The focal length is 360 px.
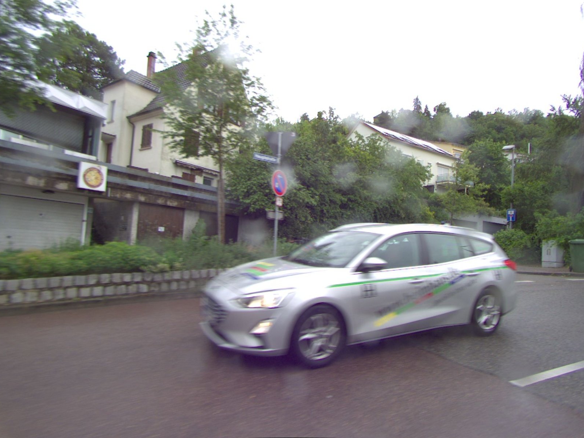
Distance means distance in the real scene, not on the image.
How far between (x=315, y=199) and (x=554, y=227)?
41.8ft

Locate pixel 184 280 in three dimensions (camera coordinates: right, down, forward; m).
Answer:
(-2.00, 1.11, 6.72)

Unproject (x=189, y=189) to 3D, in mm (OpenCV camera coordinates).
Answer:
(-5365, -1473, 18991)

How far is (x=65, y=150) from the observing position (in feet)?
47.3

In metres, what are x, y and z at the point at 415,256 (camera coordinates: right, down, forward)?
(1.64, 0.48, 4.74)

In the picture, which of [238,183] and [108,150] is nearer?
[238,183]

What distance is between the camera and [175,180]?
60.0 feet

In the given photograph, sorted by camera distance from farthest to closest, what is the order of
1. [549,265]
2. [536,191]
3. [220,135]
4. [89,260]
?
[536,191], [549,265], [220,135], [89,260]

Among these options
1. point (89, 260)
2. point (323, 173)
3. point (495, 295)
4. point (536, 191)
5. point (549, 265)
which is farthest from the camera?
point (323, 173)

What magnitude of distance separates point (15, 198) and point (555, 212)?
22.4 metres

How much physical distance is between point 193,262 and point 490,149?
54.0 m

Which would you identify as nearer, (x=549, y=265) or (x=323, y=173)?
(x=549, y=265)

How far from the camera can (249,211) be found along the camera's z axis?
2268cm

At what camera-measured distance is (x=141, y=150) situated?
21.9 m

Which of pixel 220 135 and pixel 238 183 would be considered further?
pixel 238 183

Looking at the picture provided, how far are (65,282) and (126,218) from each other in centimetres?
1192

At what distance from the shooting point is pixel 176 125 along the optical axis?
7.89 metres

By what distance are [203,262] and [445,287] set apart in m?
4.53

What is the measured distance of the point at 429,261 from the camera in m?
4.63

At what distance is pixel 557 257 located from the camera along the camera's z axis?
14039 mm

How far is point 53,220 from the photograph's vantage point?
15.1m

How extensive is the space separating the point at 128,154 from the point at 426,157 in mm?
39654

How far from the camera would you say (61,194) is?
15.3m
